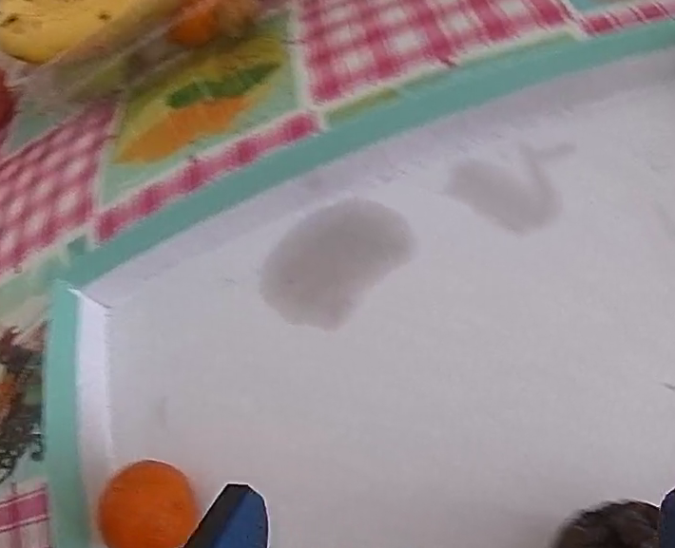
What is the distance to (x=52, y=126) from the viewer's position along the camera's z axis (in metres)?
0.37

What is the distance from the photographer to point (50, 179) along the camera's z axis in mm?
326

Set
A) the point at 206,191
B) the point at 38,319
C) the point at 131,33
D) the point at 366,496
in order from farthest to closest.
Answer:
the point at 131,33, the point at 38,319, the point at 206,191, the point at 366,496

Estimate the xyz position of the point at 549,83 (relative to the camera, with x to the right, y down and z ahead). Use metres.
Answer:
(0.077, -0.074, 0.203)

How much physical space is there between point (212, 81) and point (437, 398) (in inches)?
8.65

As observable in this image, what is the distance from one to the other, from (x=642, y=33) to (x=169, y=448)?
0.24 m

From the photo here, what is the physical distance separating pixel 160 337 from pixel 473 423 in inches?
5.19

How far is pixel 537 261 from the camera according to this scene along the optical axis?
0.19 metres

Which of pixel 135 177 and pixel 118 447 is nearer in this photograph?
pixel 118 447

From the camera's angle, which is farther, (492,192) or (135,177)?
(135,177)

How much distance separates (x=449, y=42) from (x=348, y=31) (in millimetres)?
59

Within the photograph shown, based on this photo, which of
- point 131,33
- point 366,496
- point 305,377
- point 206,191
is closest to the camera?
point 366,496

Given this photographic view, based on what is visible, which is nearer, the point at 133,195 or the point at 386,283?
the point at 386,283

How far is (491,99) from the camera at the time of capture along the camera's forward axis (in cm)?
20.7

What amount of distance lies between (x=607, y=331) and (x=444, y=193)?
0.263 ft

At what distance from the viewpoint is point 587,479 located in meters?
0.15

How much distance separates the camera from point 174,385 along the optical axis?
218mm

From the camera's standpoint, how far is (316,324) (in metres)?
0.21

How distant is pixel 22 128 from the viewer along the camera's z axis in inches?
15.68

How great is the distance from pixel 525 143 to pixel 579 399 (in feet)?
0.34

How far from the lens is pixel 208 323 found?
225 mm

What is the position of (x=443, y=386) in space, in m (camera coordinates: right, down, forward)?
(0.033, 0.035, 0.178)

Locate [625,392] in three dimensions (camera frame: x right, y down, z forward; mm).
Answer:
(85, 35, 155)
